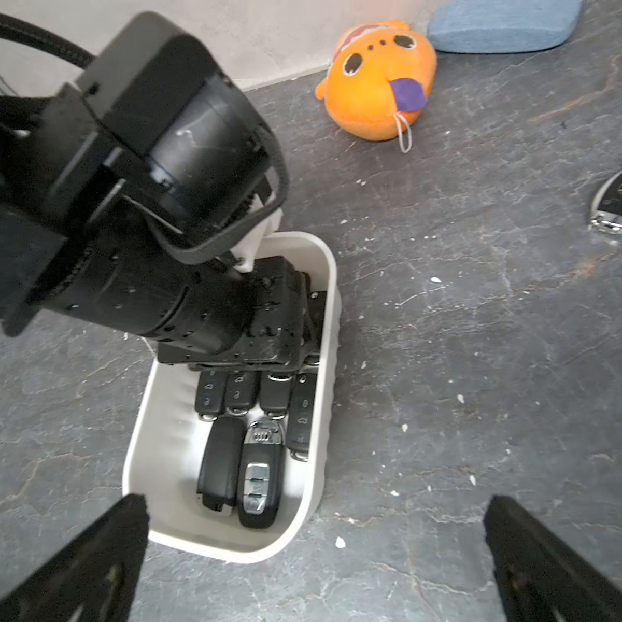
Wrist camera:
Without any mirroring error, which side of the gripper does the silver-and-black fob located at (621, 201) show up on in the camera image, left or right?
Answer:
right
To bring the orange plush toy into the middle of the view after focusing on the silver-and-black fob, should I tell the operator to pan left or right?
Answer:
left
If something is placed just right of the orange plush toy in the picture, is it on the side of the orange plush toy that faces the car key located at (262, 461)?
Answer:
no
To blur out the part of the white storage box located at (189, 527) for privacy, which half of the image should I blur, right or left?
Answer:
left
